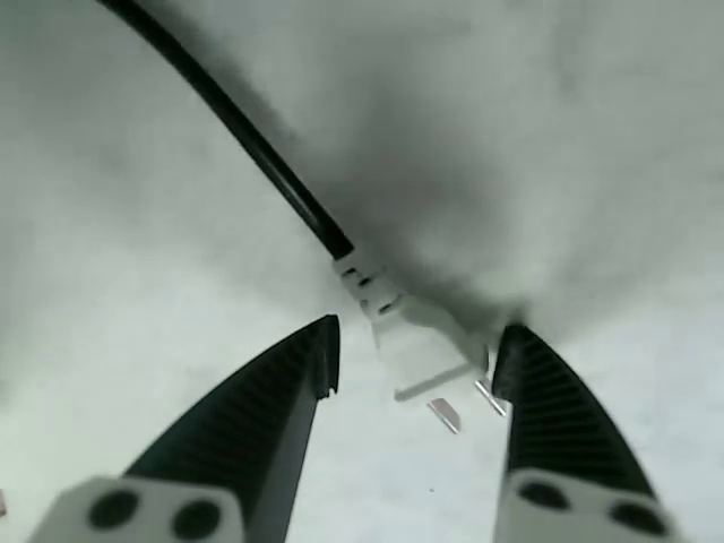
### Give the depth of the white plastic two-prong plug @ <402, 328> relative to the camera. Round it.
12 centimeters

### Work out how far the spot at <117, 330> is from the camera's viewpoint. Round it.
14 centimeters

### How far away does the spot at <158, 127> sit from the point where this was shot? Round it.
11 centimeters

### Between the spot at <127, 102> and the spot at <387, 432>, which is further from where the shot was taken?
the spot at <387, 432>

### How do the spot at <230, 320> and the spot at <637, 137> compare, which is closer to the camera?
the spot at <637, 137>

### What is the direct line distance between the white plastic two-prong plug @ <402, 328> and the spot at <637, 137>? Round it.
6 centimeters

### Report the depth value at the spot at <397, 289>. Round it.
12 centimeters

